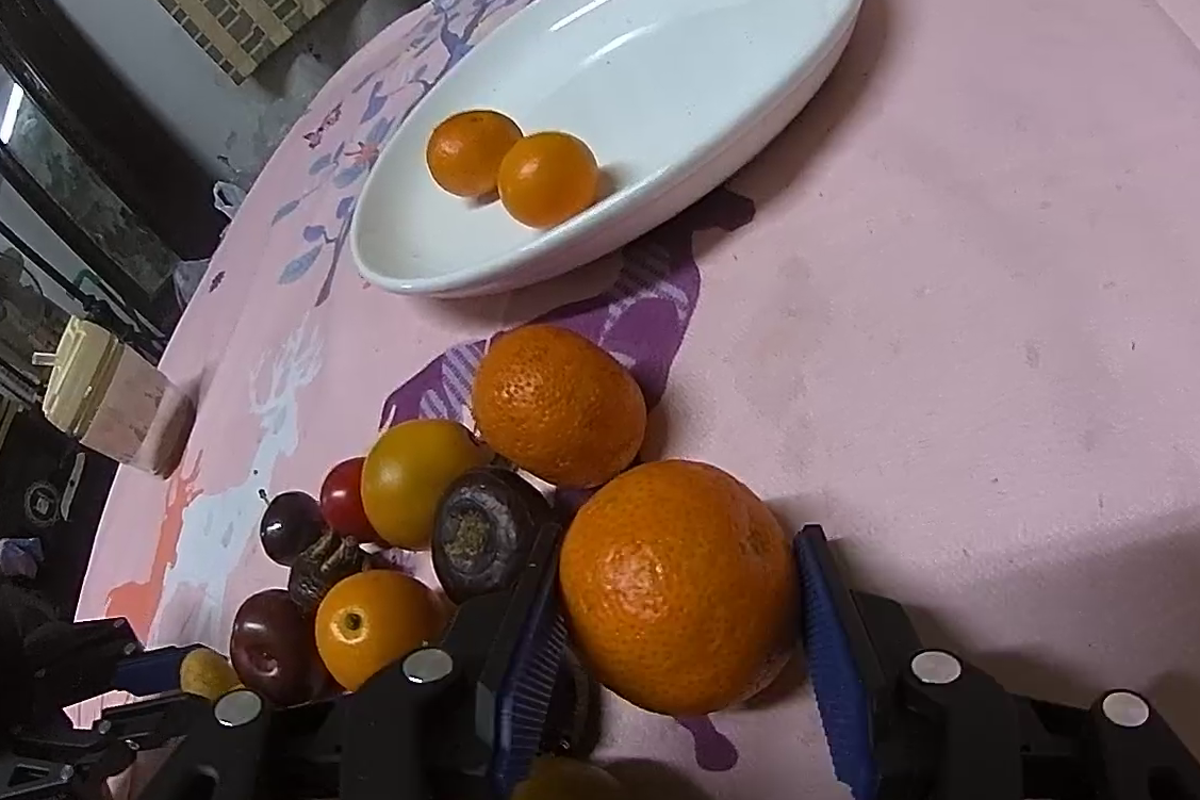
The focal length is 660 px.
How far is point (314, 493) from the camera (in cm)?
24.3
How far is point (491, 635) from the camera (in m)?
0.087
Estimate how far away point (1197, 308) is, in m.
0.109
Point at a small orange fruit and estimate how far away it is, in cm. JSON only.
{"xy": [558, 404], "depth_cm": 14.5}
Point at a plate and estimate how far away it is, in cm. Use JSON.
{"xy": [693, 43], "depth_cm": 27.1}
